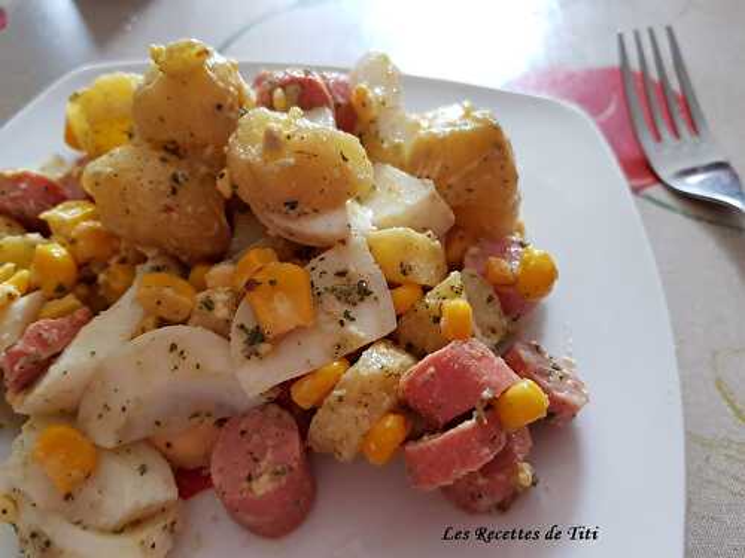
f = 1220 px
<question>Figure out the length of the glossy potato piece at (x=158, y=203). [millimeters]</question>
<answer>39 mm</answer>
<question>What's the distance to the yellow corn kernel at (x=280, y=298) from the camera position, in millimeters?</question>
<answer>280 mm</answer>
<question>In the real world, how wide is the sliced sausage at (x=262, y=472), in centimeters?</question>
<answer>2.2 cm</answer>
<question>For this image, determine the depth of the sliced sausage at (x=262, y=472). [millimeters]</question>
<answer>273 mm</answer>
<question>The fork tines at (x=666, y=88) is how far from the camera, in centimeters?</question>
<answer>39.1 cm</answer>
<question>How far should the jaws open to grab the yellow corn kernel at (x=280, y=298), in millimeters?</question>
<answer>15 mm</answer>
